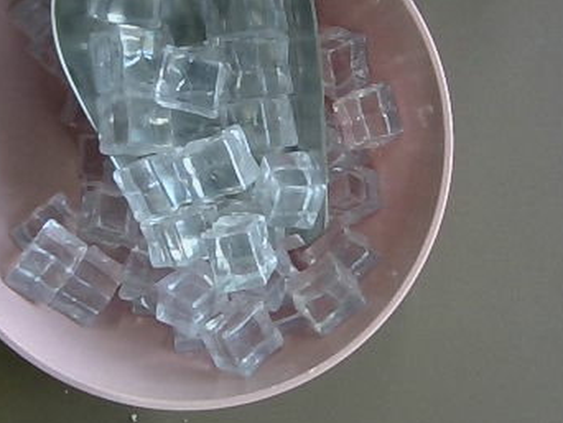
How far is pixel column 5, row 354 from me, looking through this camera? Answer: Pixel column 5, row 354 sits about 14.9 in away.
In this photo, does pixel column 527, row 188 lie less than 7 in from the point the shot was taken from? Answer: nope
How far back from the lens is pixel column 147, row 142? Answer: Looks like 11.5 in.
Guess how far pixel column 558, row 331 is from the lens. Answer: It's about 15.2 in away.
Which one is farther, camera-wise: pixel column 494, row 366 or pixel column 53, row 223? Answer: pixel column 494, row 366
